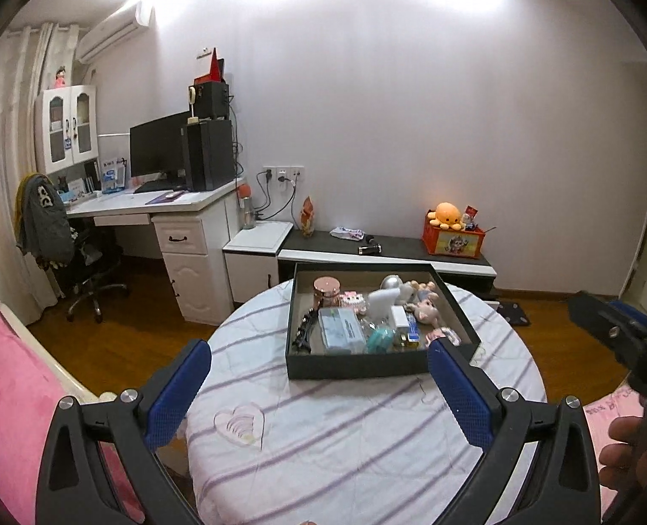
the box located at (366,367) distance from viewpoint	32.2cm
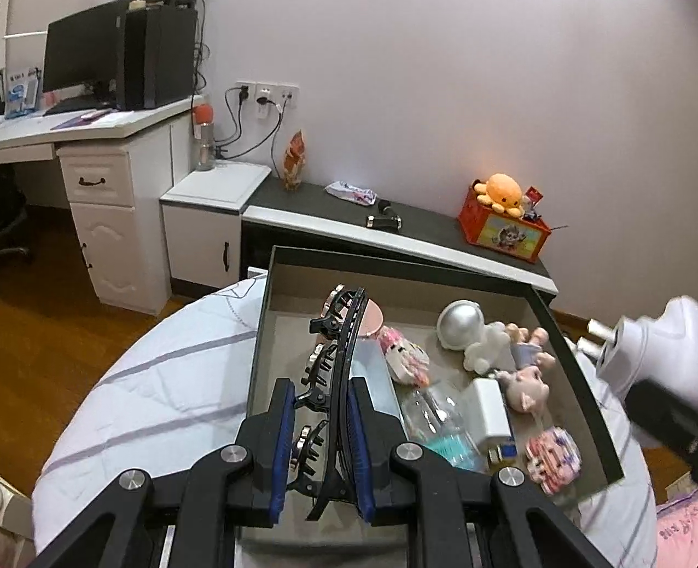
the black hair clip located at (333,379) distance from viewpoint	11.5cm
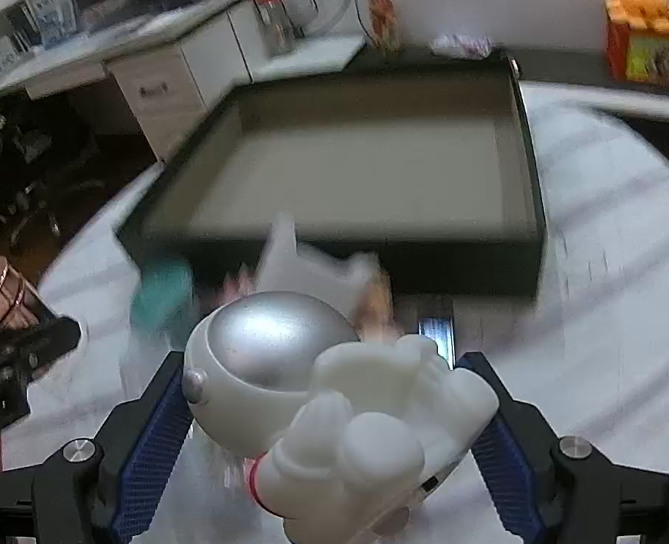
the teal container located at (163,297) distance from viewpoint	26.3cm
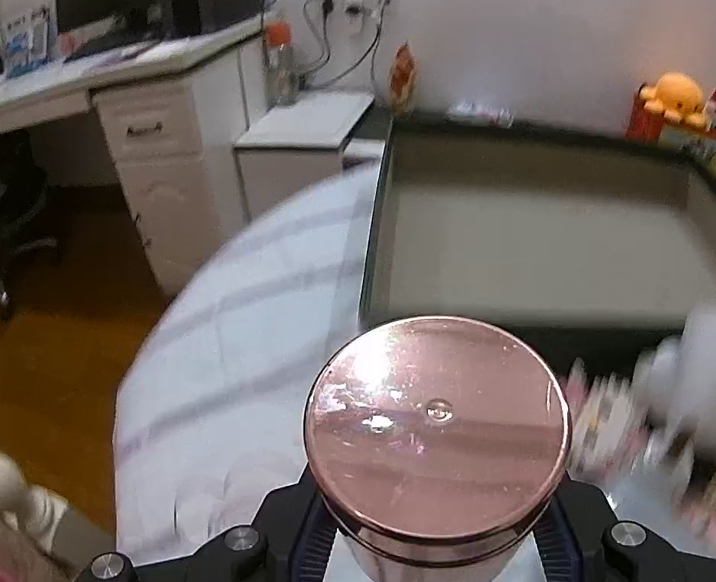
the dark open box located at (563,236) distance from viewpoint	32.8cm
